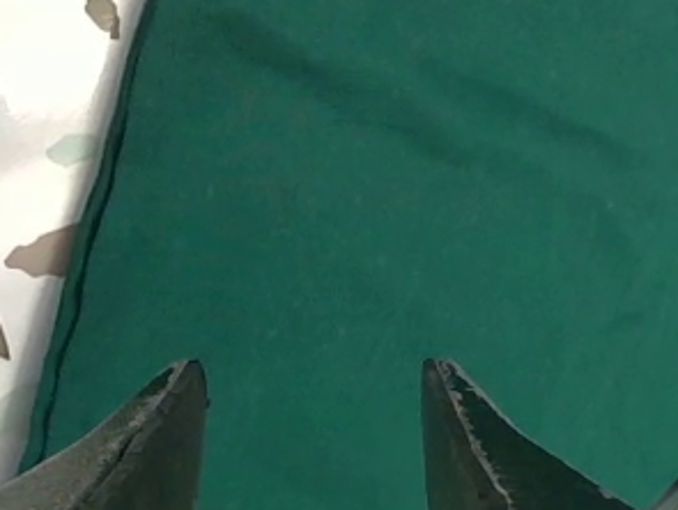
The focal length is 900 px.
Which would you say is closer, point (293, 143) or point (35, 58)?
point (35, 58)

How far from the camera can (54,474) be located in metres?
0.096

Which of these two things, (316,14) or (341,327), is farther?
(341,327)

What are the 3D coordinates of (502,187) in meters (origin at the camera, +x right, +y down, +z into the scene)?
(0.052, -0.022, 0.282)

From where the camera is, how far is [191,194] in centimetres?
20.2

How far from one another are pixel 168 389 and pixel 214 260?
89 millimetres

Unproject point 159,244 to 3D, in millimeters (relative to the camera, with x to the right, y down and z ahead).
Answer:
(-40, -2, 201)

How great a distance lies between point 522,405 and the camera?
0.347 meters

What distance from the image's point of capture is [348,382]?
0.879ft

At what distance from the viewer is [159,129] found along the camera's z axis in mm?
189

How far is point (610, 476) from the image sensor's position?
436 millimetres

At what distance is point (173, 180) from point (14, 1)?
5.0 centimetres

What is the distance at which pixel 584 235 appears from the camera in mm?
331

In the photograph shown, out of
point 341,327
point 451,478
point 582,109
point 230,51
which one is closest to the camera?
point 451,478

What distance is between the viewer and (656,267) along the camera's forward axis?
0.382 meters

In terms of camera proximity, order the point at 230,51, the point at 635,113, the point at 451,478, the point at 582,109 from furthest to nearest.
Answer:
the point at 635,113 → the point at 582,109 → the point at 230,51 → the point at 451,478

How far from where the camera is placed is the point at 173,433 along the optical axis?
11.7 cm

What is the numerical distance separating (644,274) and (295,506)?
0.189 m

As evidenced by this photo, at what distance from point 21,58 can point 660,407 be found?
37.2cm

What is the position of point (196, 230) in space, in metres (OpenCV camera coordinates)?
(-0.033, -0.006, 0.207)

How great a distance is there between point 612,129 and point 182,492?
0.240 m

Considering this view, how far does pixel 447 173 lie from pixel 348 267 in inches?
1.65

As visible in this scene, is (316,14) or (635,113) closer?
(316,14)
